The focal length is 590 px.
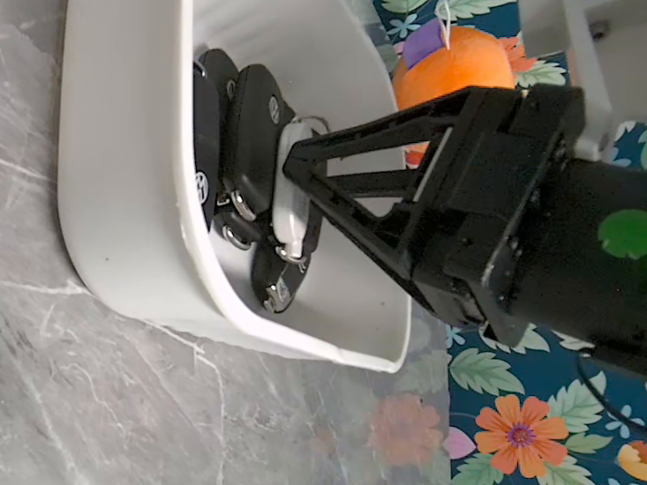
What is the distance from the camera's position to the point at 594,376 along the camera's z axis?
803 mm

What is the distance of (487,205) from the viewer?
0.710 feet

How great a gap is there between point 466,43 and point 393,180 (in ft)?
1.237

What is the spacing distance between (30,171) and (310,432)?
266mm

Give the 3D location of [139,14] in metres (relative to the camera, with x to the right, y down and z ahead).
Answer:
(-0.056, -0.067, 0.183)

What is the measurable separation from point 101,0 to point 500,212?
14.2cm

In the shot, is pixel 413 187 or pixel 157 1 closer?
pixel 157 1

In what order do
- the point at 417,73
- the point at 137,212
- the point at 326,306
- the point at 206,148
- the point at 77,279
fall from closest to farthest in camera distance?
the point at 137,212 → the point at 77,279 → the point at 206,148 → the point at 326,306 → the point at 417,73

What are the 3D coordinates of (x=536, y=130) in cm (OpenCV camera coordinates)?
(5.9, -3.1, 22.4)

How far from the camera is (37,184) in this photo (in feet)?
0.629

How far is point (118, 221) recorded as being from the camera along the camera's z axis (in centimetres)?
17.8

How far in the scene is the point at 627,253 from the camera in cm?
21.1

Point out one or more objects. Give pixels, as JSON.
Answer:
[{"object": "white key fob", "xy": [288, 200]}]

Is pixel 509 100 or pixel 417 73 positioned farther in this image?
pixel 417 73

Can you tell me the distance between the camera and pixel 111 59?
186 millimetres

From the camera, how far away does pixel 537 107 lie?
229mm

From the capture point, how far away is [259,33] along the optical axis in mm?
316

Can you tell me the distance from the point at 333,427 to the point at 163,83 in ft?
1.037
